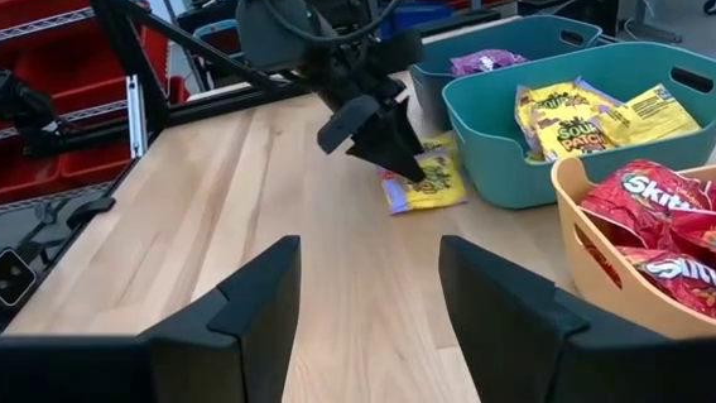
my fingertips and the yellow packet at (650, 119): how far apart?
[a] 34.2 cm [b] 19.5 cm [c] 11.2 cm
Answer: a
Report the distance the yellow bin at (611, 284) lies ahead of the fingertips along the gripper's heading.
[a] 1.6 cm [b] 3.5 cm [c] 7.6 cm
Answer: c
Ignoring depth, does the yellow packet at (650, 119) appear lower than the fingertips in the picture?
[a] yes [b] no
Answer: b
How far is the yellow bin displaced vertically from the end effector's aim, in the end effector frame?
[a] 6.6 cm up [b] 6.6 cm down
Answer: b
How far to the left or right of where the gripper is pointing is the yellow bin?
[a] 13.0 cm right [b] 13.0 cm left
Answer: a
